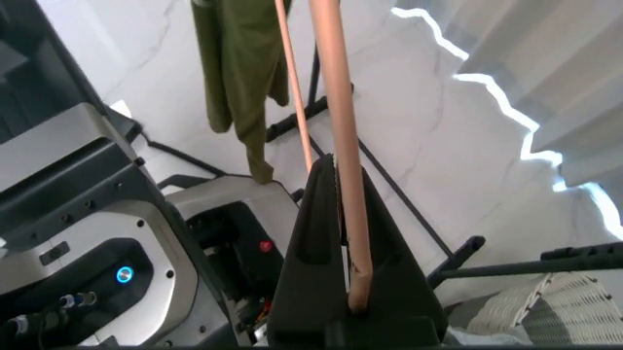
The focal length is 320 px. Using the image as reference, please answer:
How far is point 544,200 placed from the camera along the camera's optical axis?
3.777 ft

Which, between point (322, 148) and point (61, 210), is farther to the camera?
point (322, 148)

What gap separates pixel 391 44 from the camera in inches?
52.68

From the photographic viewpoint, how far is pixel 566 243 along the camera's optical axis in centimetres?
110.2

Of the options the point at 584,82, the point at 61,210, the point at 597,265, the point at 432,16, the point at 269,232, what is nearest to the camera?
the point at 61,210

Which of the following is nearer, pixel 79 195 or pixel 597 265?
pixel 79 195

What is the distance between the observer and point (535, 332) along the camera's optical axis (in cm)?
79.2

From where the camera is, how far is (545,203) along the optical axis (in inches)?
45.17

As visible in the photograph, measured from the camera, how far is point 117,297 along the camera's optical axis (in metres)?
0.312

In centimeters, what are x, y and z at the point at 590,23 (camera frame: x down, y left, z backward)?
(-44.6, -82.6, -90.6)

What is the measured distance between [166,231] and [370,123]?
39.46 inches

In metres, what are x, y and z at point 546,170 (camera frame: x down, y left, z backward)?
(-0.019, -0.912, -1.189)

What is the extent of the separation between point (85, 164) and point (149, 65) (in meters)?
1.054

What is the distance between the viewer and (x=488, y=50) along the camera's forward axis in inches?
46.47

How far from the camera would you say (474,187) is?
115.3 cm

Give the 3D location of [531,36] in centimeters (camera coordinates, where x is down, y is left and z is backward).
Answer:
(-47.9, -76.6, -106.2)

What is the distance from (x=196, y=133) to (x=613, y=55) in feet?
4.396

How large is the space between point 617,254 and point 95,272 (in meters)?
0.705

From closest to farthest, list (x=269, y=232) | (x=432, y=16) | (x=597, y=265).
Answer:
(x=597, y=265) → (x=269, y=232) → (x=432, y=16)

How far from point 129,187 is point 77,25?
52.50 inches

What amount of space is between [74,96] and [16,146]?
7.7 centimetres

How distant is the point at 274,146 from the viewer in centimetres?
115.3
